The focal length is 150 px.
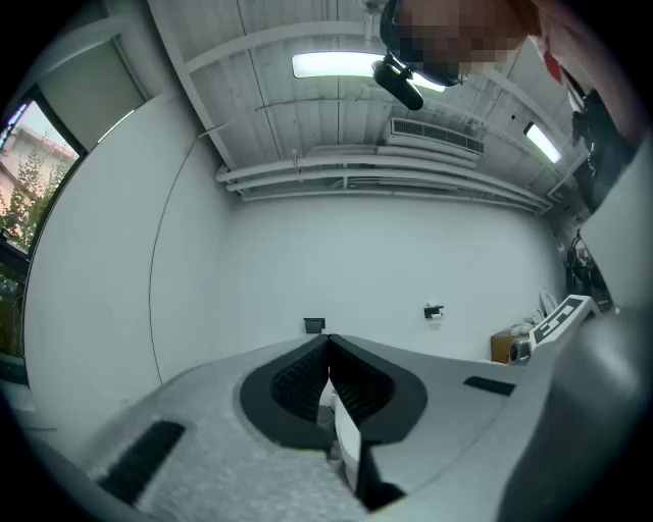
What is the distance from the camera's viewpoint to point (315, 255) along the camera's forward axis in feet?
5.23

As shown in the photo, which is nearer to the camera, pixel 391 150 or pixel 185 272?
pixel 185 272

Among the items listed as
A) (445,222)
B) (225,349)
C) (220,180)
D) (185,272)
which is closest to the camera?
(185,272)

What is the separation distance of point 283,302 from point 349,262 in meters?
0.77

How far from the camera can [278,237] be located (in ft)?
5.57

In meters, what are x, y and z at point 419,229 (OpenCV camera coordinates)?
(1.125, -0.347, 1.669)

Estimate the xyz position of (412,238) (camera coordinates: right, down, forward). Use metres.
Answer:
(0.997, -0.238, 1.631)

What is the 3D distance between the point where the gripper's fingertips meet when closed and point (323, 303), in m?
1.35

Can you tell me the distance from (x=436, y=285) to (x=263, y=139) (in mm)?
2534

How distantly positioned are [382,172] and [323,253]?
3.717ft

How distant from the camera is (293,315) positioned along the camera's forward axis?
137.7 cm

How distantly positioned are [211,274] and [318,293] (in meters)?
1.18

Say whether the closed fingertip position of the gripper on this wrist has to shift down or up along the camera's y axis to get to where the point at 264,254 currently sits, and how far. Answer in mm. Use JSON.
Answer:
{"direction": "up", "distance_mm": 100}

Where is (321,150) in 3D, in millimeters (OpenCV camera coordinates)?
(-50, -1252, 1559)

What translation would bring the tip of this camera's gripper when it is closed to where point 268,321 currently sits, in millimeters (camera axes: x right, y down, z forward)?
(-557, 551, 1250)

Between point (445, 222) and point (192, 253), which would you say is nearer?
point (192, 253)

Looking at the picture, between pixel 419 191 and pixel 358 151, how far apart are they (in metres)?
1.00

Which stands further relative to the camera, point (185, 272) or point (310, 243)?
point (310, 243)

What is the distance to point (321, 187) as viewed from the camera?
1.89 metres

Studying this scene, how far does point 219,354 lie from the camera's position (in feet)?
4.03

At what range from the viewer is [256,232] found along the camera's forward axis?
1730mm

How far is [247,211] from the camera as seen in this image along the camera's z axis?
1869mm

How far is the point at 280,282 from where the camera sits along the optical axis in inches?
58.91

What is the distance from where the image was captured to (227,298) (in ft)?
4.76

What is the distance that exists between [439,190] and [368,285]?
1.79m

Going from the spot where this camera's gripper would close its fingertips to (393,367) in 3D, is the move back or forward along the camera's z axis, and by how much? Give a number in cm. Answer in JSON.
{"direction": "back", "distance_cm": 5.3}

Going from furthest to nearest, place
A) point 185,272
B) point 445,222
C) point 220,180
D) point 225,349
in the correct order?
point 445,222, point 220,180, point 225,349, point 185,272
